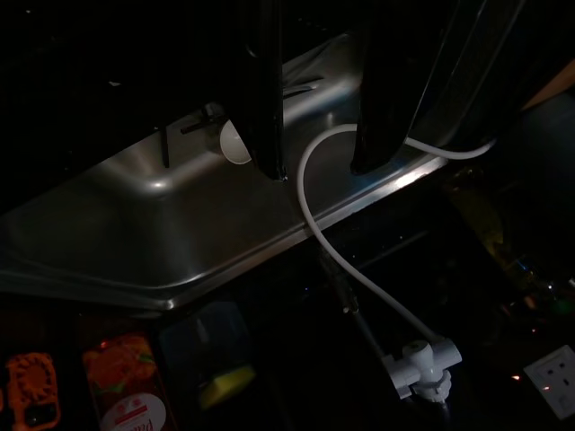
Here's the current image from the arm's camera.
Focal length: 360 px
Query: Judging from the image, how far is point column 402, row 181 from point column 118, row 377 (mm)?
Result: 514 millimetres
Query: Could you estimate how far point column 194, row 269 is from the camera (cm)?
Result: 56.6 centimetres
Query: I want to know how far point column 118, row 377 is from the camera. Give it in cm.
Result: 49.2 centimetres
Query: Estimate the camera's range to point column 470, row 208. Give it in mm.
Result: 602 millimetres
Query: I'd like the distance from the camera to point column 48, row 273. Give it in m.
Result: 0.379 metres
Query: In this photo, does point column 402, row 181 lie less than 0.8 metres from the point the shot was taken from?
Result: Yes
